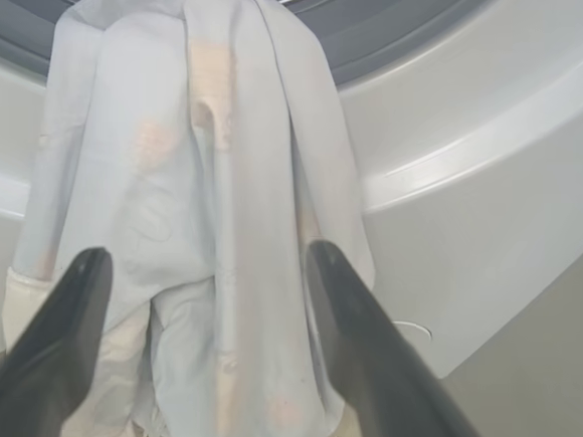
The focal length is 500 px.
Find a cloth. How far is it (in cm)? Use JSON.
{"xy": [194, 177], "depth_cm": 20.8}
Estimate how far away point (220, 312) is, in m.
0.225
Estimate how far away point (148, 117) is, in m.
0.197
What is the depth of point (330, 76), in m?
0.220
